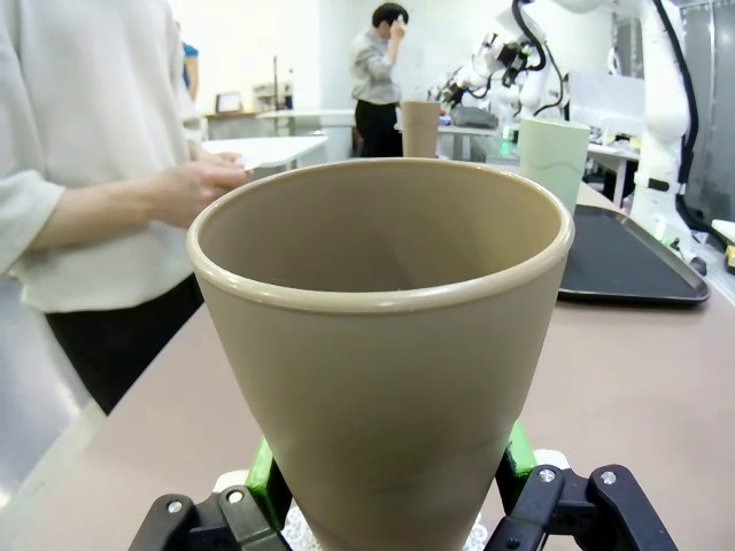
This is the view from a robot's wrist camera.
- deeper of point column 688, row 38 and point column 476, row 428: Point column 688, row 38.
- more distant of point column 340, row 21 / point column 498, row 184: Point column 340, row 21.
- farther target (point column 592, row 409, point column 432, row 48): Point column 432, row 48.
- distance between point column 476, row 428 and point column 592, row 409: 0.23 m.
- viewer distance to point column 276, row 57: 3.60 m.
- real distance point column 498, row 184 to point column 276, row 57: 4.21 m.
